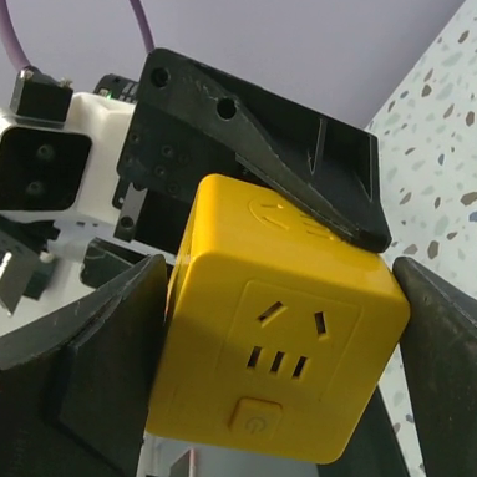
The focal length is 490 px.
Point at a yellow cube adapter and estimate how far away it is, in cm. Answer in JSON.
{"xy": [288, 316], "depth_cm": 11.8}
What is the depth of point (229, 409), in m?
0.12
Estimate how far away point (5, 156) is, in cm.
20.2
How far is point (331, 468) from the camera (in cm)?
50.4
